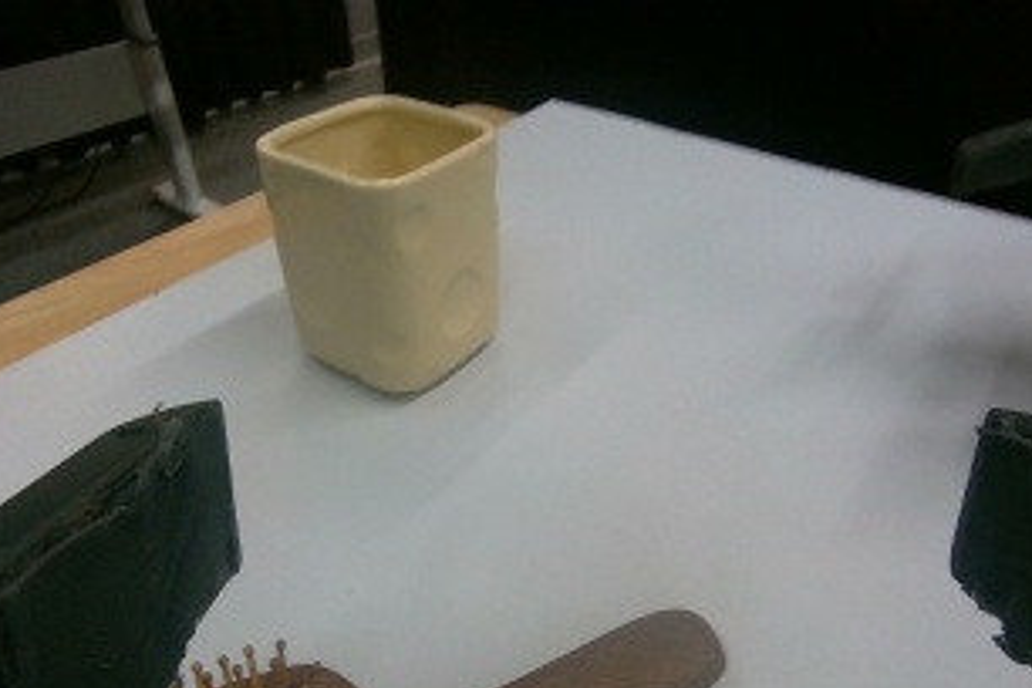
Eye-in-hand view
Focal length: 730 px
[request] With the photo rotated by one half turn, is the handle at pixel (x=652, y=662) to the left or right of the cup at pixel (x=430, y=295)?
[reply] left
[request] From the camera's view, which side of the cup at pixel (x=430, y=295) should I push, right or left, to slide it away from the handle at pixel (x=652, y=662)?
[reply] right
